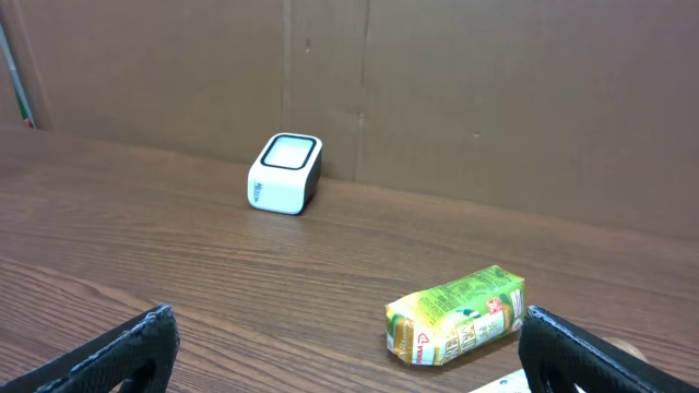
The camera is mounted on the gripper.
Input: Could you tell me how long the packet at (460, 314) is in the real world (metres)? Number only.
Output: 0.131
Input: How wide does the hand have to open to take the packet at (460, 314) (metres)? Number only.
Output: 0.058
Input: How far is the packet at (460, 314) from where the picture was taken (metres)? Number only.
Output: 0.297
